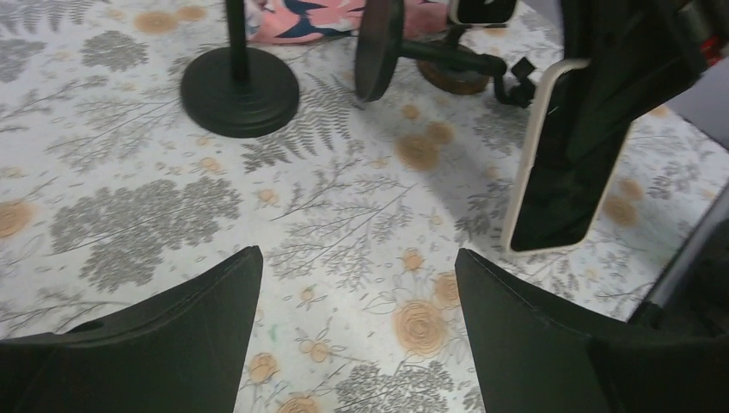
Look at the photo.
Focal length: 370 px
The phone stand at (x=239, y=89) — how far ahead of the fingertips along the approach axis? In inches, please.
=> 8.7 in.
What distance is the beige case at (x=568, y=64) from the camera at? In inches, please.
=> 8.8 in.
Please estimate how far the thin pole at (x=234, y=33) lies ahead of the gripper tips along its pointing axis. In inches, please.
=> 8.8 in.
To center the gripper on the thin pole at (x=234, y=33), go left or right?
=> Left.
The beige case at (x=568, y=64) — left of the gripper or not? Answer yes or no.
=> No.
